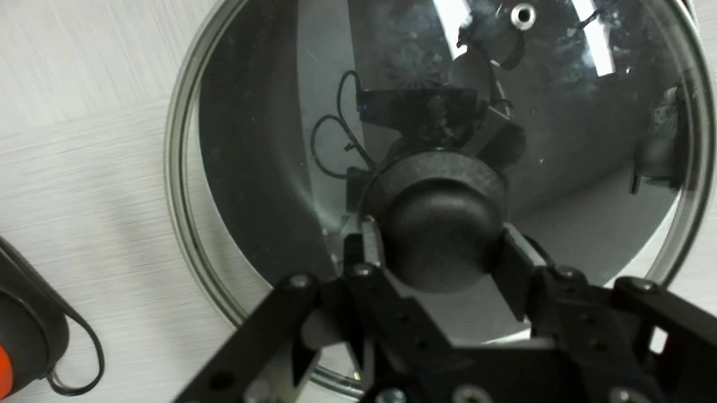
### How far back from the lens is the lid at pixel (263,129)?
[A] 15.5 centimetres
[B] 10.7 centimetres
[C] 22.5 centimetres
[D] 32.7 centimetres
[C]

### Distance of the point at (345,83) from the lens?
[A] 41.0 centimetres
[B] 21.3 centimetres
[B]

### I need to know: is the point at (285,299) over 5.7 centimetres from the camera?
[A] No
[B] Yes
[B]

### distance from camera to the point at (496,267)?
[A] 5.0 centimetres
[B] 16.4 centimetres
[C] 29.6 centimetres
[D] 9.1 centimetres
[B]

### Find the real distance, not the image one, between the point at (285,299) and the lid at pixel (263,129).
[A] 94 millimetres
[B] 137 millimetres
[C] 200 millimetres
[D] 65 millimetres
[B]

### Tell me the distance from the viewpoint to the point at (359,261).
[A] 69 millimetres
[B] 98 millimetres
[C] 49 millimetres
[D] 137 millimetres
[D]

